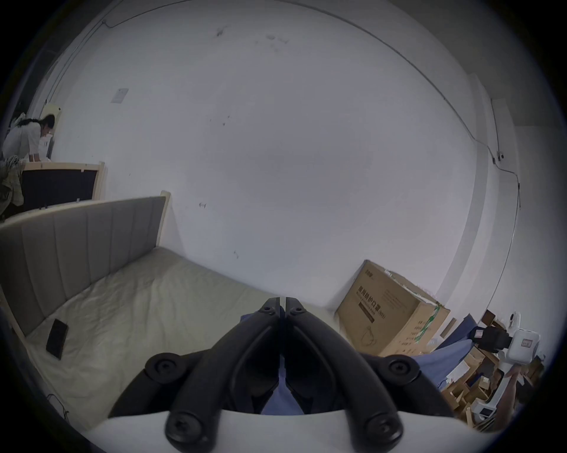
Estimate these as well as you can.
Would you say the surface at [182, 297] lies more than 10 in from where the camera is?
Yes.
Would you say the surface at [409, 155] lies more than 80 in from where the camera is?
No.
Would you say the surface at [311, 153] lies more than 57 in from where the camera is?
No.
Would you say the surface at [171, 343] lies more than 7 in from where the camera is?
Yes.
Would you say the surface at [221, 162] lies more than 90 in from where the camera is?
No.
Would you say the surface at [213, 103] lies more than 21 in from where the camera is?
Yes.
